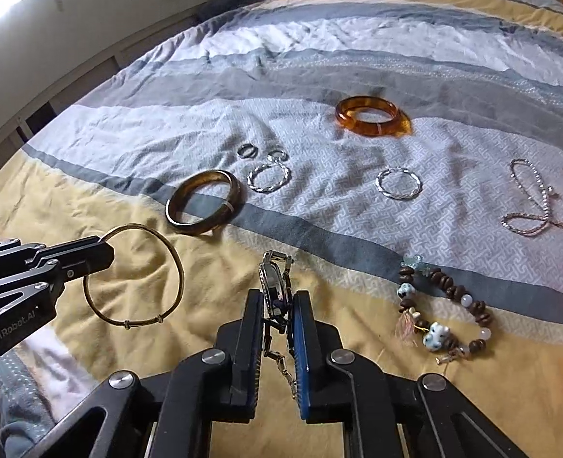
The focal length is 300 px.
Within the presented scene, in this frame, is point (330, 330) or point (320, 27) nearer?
point (330, 330)

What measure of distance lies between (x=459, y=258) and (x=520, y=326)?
0.067m

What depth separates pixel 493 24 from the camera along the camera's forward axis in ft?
1.882

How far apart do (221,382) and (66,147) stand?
24.73 inches

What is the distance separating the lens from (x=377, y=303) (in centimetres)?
17.8

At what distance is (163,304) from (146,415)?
0.523 ft

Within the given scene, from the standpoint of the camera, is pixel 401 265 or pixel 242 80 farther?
pixel 242 80

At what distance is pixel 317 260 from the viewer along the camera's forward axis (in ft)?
0.681

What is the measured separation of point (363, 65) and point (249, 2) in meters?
1.567

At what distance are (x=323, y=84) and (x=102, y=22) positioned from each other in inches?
59.92

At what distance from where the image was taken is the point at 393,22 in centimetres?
61.5

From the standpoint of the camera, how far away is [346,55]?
0.476 m

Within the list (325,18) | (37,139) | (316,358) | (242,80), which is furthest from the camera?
(325,18)

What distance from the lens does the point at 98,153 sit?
1.368ft

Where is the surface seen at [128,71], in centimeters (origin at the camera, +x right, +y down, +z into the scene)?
(-48.6, -49.8, 76.1)

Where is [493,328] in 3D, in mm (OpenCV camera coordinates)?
(132, 62, 144)

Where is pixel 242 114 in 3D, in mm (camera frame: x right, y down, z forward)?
(-50, -147, 365)

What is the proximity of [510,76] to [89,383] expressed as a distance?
67.3 cm

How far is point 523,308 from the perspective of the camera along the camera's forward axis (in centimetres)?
14.3

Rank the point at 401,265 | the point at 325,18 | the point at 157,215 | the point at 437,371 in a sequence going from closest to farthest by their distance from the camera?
the point at 437,371
the point at 401,265
the point at 157,215
the point at 325,18

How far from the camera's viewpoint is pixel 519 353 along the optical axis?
0.127 metres

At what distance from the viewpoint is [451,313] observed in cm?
16.0

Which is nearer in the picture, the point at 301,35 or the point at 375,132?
the point at 375,132
